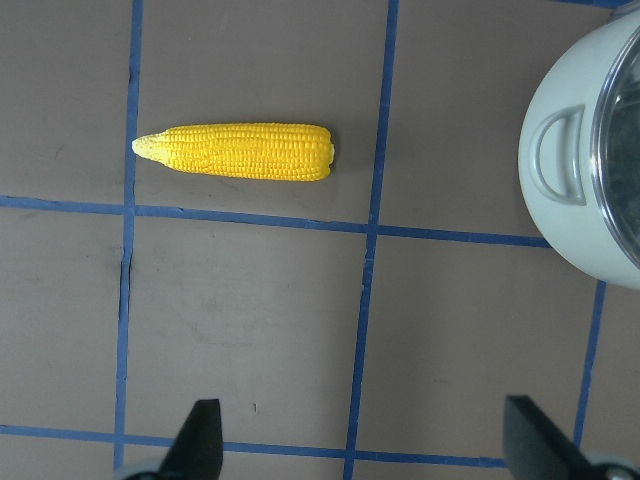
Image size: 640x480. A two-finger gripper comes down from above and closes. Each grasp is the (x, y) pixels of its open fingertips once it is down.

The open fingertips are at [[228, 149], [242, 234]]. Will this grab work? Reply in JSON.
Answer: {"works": false, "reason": "finger_hits_object"}

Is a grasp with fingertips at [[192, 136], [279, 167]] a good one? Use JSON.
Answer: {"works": false, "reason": "too_narrow"}

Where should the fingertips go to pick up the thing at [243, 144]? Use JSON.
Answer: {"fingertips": [[235, 114], [236, 188]]}

